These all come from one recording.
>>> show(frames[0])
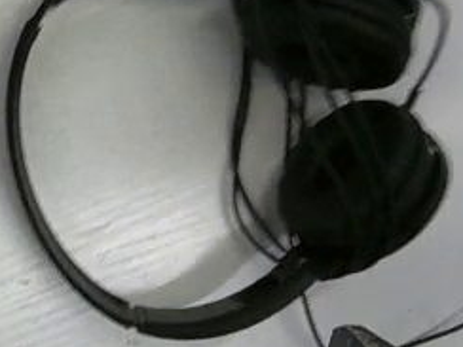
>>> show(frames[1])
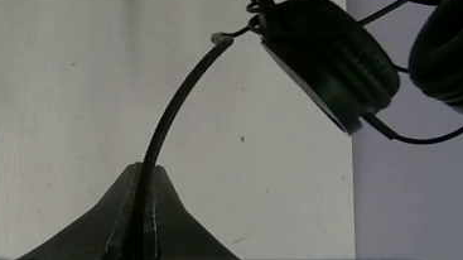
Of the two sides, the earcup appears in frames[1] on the right.
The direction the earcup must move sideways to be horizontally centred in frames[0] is left.
